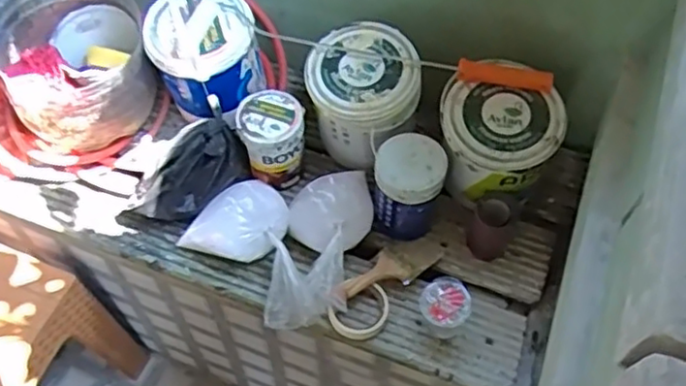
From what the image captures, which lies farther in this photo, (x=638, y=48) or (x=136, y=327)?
(x=136, y=327)

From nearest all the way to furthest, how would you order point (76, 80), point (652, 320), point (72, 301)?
1. point (652, 320)
2. point (76, 80)
3. point (72, 301)

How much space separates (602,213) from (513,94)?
0.25 metres

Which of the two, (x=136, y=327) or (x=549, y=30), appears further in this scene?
(x=136, y=327)

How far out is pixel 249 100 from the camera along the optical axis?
1125 millimetres

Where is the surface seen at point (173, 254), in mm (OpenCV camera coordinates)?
(-283, 103, 1125)

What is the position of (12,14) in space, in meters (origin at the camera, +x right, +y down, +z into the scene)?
(-0.539, -0.291, 1.096)

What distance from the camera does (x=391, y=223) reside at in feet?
3.63

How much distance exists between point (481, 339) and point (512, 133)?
1.076 ft

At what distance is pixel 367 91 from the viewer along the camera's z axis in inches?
42.28

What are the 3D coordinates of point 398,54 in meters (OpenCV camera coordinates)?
(0.089, -0.220, 1.073)

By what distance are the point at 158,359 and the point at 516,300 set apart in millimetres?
869

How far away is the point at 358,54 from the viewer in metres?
1.09

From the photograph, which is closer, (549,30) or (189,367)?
(549,30)

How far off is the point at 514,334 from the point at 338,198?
0.35m

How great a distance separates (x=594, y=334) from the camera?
2.495 feet

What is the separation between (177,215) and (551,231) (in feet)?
2.09

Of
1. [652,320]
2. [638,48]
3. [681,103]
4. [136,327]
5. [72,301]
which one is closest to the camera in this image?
[652,320]

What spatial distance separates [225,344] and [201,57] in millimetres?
580

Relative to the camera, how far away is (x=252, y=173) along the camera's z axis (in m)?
1.17

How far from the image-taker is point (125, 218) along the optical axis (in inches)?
45.11

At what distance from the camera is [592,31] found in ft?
3.25

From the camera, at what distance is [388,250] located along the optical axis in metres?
1.12
